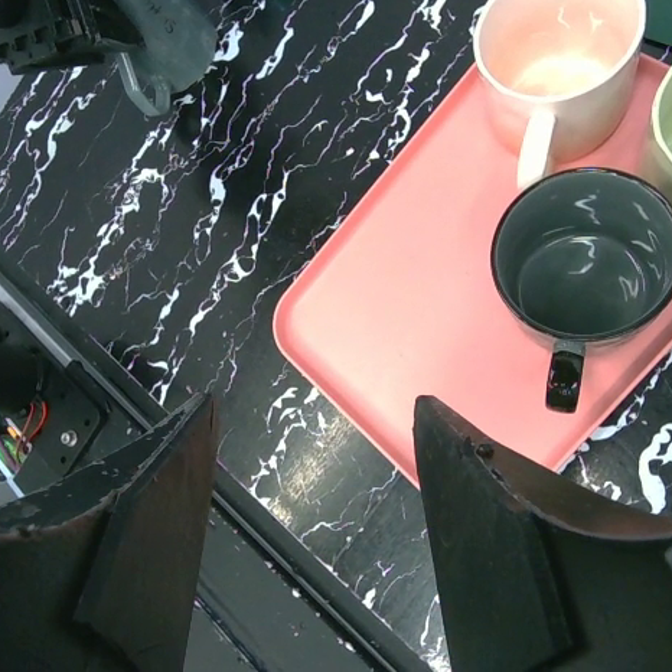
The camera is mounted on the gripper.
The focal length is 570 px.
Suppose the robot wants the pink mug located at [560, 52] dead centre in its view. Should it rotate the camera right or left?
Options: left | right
right
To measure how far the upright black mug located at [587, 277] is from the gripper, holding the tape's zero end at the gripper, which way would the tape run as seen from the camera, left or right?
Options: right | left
right
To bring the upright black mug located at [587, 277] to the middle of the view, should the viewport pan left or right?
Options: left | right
right
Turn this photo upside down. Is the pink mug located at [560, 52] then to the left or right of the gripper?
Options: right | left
left
